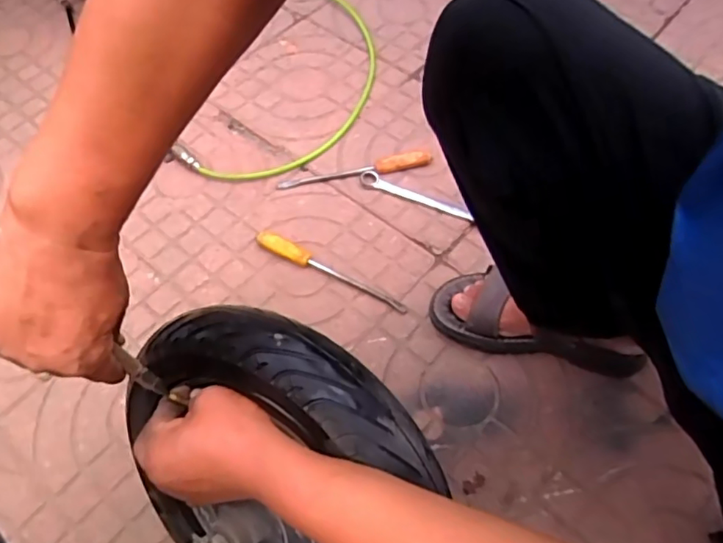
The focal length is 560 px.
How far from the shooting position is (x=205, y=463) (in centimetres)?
40.4

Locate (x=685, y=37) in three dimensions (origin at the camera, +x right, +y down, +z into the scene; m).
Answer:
(0.647, -0.465, 1.113)

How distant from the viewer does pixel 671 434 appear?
2.286 ft

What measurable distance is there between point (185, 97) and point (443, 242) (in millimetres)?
601

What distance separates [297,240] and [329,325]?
16.4 centimetres

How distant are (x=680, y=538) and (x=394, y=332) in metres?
0.412

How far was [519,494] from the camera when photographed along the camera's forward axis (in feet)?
2.184

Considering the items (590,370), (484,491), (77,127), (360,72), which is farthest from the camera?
(360,72)

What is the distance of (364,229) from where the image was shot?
0.891 m

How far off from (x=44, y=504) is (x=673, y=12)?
55.75 inches

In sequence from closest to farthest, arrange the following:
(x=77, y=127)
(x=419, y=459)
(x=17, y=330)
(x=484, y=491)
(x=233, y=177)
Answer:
(x=77, y=127), (x=17, y=330), (x=419, y=459), (x=484, y=491), (x=233, y=177)

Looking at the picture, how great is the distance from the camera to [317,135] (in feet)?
3.310

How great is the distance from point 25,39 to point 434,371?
1.125m

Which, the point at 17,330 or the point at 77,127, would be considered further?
the point at 17,330

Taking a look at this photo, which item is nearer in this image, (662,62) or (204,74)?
(204,74)

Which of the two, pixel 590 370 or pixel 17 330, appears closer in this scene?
pixel 17 330

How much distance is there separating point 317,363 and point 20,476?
0.545 metres

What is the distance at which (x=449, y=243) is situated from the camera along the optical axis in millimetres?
866

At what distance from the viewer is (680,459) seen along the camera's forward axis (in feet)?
2.235

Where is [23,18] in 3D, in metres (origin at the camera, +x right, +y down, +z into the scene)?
(-0.760, -0.568, 1.256)

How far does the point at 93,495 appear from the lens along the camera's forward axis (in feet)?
2.312

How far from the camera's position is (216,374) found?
1.484 ft

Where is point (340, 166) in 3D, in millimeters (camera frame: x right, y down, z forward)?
(-36, -180, 957)
